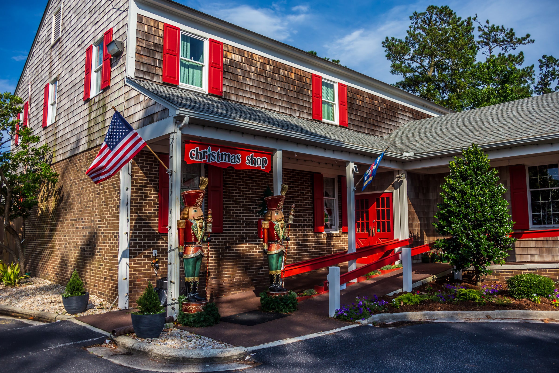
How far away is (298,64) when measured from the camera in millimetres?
12781

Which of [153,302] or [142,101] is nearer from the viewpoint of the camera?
[153,302]

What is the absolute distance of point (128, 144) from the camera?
7391mm

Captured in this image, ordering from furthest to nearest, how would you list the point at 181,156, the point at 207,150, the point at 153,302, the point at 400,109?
1. the point at 400,109
2. the point at 181,156
3. the point at 207,150
4. the point at 153,302

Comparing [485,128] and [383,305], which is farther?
[485,128]

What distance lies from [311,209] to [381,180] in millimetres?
2365

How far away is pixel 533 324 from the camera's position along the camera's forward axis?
683cm

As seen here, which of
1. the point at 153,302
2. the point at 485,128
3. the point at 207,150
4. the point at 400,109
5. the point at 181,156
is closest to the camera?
the point at 153,302

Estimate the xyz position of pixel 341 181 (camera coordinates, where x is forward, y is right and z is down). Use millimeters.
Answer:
(13672, 2017, -170)

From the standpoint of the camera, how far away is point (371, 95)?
14906 mm

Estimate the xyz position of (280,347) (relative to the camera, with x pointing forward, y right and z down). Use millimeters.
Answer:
(5836, 15, 2228)

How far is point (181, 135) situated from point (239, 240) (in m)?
3.81

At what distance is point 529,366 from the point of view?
4.86 metres

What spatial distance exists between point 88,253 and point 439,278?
8.49 m

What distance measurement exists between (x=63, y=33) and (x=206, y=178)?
30.1 feet

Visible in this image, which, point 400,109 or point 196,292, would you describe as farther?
point 400,109

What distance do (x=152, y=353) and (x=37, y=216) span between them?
9.76 metres

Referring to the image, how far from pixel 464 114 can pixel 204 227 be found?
11467mm

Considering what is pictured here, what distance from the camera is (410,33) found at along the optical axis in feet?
109

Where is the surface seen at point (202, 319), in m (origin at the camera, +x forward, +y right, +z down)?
(6.95, -1.26, 2.20)

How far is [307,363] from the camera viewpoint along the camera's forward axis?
17.0 ft

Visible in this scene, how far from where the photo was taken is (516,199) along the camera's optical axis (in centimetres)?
1091

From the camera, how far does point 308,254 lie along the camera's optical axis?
12516 mm
